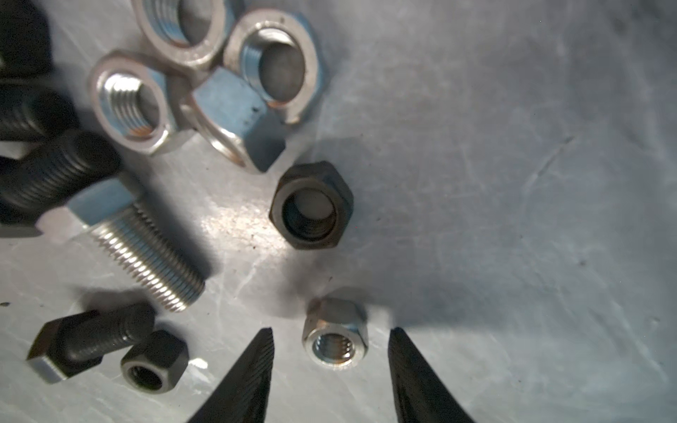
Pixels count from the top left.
To bring the black nut @ x=311, y=209 to the black bolt @ x=78, y=159, is the motion to the right or to the left in the image?

left

Is the width of the silver nut @ x=335, y=329 small enough for fingers that open to 6 cm? Write 1 for yes and 0 for no.

1

State whether the black bolt @ x=78, y=159 lies to the right or left of the silver nut @ x=335, y=329 as seen in the image.

left

Compared to the black nut @ x=311, y=209, which way vertically is the silver nut @ x=335, y=329 in the image, down or up?

down

